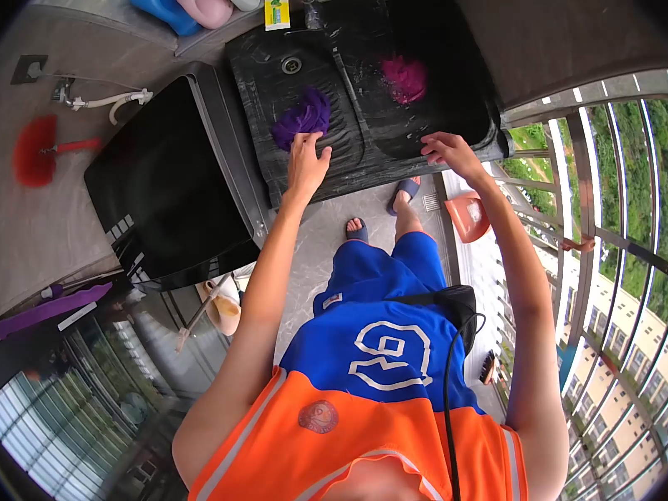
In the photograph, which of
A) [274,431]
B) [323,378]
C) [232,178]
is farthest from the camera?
[232,178]

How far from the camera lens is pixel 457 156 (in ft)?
1.202

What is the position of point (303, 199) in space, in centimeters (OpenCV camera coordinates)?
(-5.2, -8.7, 43.2)

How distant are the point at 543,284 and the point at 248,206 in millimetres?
612

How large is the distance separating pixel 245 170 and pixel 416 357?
1.773ft

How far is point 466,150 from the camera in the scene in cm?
36.3

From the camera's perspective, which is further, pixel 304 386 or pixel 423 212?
pixel 423 212

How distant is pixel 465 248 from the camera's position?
1313 mm

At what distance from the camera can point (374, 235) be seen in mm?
1448

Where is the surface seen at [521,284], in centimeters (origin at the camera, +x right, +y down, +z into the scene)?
(27.8, 4.9, 30.4)

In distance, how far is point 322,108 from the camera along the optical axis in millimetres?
586

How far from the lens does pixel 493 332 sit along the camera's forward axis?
144.4 cm

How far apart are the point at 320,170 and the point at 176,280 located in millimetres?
875

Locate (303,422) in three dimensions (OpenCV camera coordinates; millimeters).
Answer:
(-28, 156, 195)

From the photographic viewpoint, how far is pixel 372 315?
1.427 ft

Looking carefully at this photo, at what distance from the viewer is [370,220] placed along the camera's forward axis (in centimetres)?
144.4

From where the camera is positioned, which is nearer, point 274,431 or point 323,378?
point 274,431

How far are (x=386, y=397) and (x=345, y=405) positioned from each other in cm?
4.8

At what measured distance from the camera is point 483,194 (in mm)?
360

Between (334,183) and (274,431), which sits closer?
(274,431)

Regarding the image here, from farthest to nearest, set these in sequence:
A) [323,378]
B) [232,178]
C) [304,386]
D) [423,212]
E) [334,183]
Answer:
[423,212]
[334,183]
[232,178]
[323,378]
[304,386]

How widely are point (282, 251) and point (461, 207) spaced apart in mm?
1139

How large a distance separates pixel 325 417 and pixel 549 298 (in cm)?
35.4
